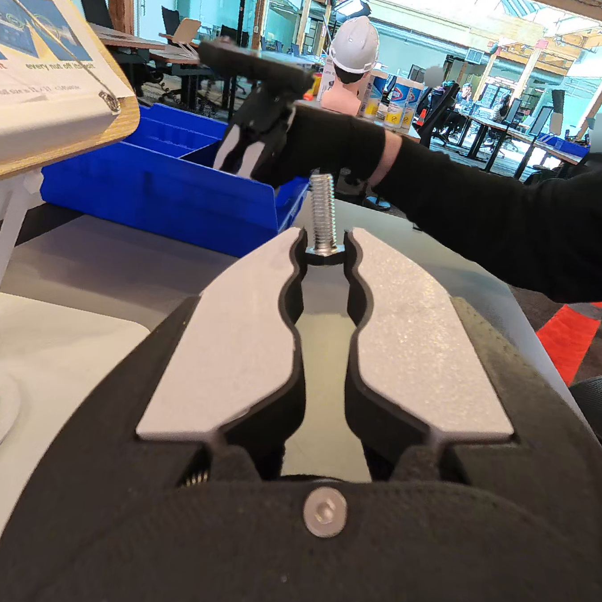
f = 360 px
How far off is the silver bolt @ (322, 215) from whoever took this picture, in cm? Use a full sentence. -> Along the camera's viewing axis, the silver bolt @ (322, 215) is 11.4 cm out.
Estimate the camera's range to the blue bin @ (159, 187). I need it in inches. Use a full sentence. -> Relative to the camera, the blue bin @ (159, 187) sits at a depth of 15.2 in.
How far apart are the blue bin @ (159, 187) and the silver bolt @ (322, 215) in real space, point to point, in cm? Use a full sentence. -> Measured in 3D, the distance from the blue bin @ (159, 187) to the silver bolt @ (322, 215) is 32.9 cm.
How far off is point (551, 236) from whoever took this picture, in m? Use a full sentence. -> In camera coordinates, point (551, 236) has a depth of 0.425 m.
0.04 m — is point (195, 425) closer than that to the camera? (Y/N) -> N
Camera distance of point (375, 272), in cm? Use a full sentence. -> Along the camera's viewing axis, point (375, 272) is 10.1 cm out.
